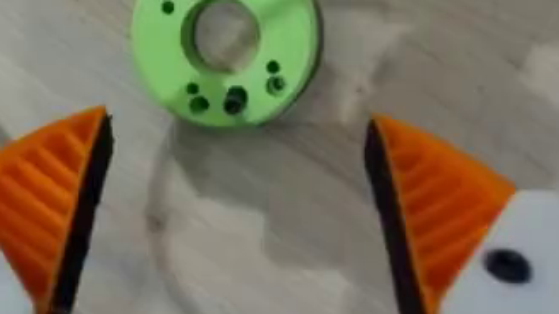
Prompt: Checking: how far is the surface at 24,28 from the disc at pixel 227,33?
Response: about 10.9 cm

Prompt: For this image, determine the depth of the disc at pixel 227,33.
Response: about 30.0 cm

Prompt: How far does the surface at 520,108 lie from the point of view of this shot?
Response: about 29.4 cm

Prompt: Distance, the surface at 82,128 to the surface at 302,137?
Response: about 14.5 cm

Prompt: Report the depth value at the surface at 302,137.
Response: about 31.0 cm

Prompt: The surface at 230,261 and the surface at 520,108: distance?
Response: about 15.9 cm

